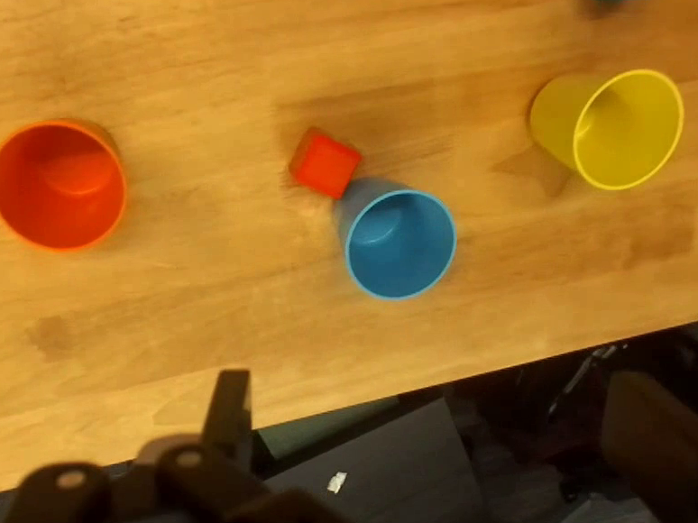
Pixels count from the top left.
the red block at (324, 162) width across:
43 millimetres
